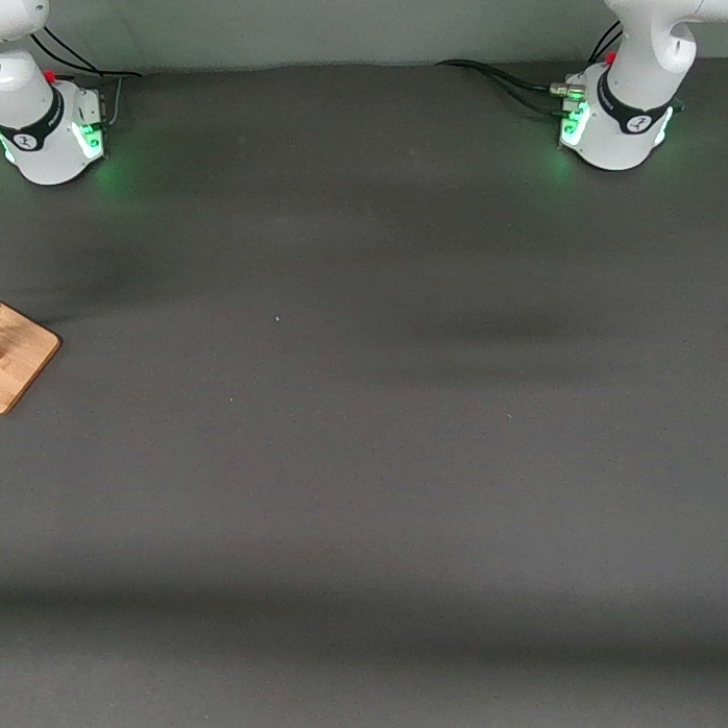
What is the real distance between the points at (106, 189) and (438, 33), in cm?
68.9
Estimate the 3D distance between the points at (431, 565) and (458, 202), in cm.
63.2
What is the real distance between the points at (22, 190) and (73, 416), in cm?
46.8
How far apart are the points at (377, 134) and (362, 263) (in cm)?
26.9
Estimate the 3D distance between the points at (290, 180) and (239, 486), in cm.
56.1
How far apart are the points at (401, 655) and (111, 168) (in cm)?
98.2
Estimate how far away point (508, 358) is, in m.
1.111
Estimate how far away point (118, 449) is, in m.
1.083
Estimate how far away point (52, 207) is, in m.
1.248
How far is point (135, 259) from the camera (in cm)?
120.4
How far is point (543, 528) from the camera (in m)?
1.011
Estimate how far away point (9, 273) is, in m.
1.201
